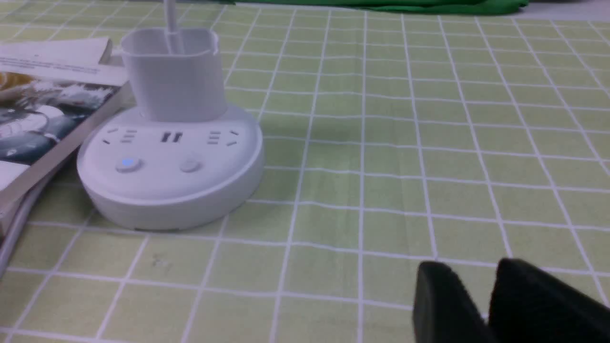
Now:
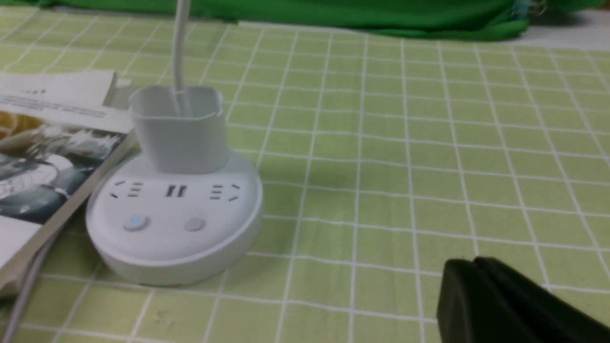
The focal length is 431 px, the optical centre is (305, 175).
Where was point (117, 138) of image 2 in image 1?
[110, 90]
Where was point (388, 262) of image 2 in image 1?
[398, 207]
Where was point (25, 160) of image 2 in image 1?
[13, 110]
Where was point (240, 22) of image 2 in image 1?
[237, 3]
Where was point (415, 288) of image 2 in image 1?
[428, 230]
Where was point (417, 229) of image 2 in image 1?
[427, 177]
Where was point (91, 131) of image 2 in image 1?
[84, 85]
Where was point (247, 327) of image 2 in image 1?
[248, 268]
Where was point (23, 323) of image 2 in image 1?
[10, 267]
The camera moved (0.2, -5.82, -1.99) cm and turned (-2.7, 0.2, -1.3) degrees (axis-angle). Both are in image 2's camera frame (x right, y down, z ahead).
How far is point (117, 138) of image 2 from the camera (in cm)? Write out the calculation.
Match in image 1: (110, 90)
Lens distortion: small
Without the rotation = (110, 90) rotated by (2.7, -0.2, 1.3) degrees = (108, 64)
Parallax in y = 64 - 138 = -74 px
Pixels from centre = 64 - 175 = -111 px
Depth = (focal length × move down - pixels from centre × move ahead) / parallax = (431 × (-5.82) - (-111) × (-1.99)) / (-74) = (-2508.42 - 220.89) / (-74) = -2729.31 / (-74) = 36.9 cm
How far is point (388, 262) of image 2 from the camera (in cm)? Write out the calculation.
Match in image 1: (398, 207)
Lens distortion: small
Without the rotation = (398, 207) rotated by (2.7, -0.2, 1.3) degrees = (396, 189)
Parallax in y = 189 - 262 = -73 px
Pixels from centre = 189 - 175 = 14 px
Depth = (focal length × move down - pixels from centre × move ahead) / parallax = (431 × (-5.82) - 14 × (-1.99)) / (-73) = (-2508.42 - (-27.86)) / (-73) = -2480.56 / (-73) = 34.0 cm
